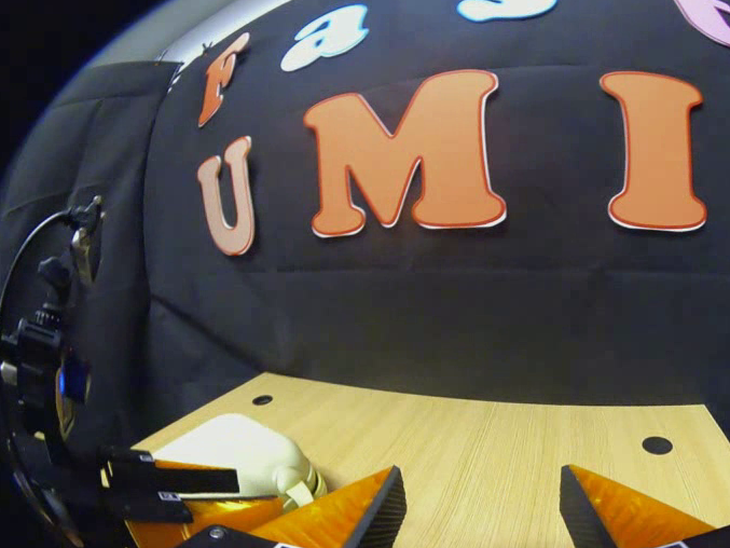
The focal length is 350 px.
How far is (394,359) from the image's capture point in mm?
725

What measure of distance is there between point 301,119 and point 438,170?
355 millimetres

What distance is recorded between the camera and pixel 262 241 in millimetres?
834

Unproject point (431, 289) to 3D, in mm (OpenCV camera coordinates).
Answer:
(121, 32, 627)

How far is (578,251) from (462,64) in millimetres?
428

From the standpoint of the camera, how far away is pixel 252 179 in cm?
80.4

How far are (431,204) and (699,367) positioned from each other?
0.597 m

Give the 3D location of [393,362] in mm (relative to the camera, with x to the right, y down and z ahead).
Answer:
(56, 215, 730)

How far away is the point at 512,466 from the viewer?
417 mm

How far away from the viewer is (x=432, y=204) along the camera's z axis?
0.579m

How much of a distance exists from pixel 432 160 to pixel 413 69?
0.714 feet

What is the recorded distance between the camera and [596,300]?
475mm

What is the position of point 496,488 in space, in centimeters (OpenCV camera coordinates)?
(16.3, 33.9, 37.8)

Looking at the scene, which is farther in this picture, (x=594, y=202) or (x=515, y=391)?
(x=515, y=391)

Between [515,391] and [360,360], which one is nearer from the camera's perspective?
[515,391]

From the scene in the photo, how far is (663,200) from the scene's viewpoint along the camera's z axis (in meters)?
0.381

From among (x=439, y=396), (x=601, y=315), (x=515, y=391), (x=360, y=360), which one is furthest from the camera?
(x=360, y=360)

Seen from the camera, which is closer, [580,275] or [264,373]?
[580,275]

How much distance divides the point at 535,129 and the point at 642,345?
458mm

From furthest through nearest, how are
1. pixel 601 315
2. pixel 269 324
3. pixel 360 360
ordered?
pixel 269 324 → pixel 360 360 → pixel 601 315

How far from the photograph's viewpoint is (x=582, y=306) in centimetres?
49.1

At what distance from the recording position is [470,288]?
0.586 metres

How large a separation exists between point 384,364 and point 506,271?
36.0cm
